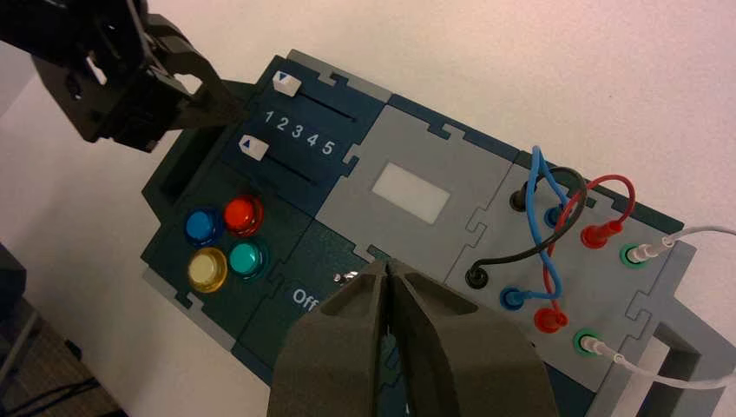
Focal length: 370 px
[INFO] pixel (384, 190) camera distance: 25.5 centimeters
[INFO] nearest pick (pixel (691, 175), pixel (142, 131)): pixel (142, 131)
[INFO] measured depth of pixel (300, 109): 28.6 centimeters
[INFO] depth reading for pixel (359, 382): 6.9 centimeters
